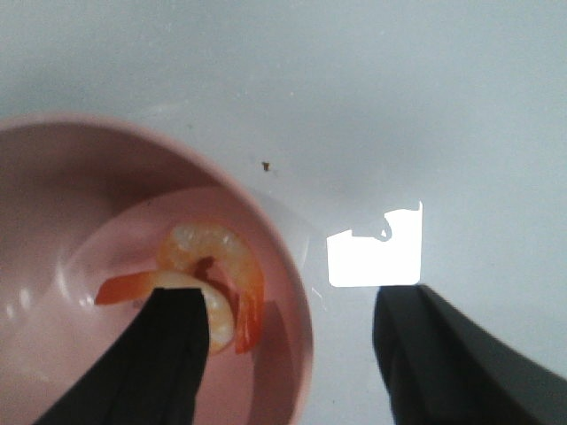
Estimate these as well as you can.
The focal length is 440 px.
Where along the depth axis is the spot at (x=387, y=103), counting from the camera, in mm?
175 mm
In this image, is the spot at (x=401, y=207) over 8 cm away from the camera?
yes
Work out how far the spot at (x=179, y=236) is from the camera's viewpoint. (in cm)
17.3 cm
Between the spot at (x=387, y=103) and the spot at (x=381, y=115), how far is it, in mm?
5 mm
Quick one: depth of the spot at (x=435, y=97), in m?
0.174 m
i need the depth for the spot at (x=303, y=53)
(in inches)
6.7 in
